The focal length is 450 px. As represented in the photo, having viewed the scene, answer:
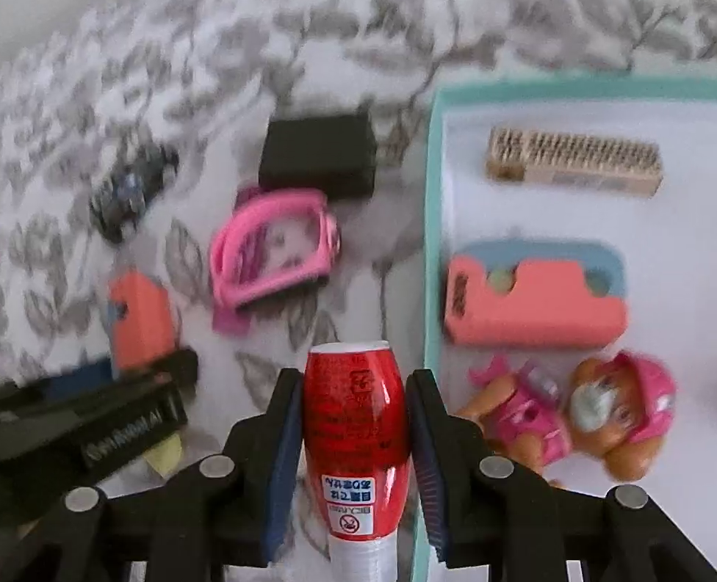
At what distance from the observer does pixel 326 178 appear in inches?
8.06

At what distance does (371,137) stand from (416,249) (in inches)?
2.41

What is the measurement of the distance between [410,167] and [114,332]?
17.5 centimetres

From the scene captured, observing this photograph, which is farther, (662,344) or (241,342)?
(241,342)

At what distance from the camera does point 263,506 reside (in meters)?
0.072

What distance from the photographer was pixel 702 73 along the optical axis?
0.601 ft

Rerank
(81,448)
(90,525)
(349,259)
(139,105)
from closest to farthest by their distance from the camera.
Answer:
(90,525) < (81,448) < (349,259) < (139,105)

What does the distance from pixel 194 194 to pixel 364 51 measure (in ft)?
0.450

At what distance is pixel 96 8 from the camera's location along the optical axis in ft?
1.493

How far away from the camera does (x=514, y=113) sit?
0.194m

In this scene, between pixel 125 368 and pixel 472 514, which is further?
pixel 125 368

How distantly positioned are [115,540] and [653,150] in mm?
227

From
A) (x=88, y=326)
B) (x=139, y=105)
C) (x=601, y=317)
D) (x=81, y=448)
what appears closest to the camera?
(x=81, y=448)

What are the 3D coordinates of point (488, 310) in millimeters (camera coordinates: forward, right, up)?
(159, 47, -7)

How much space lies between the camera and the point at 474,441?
0.089 m

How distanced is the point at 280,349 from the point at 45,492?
0.418 feet

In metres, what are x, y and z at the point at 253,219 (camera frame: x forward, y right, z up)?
(0.212, -0.051, 0.034)

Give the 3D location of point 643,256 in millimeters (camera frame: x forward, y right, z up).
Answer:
(165, 122, 13)

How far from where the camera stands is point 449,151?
20.9 centimetres

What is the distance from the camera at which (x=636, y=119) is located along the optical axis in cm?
18.1

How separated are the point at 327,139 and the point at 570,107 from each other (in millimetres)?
118

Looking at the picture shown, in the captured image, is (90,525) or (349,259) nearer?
(90,525)

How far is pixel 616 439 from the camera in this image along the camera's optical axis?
0.398 ft
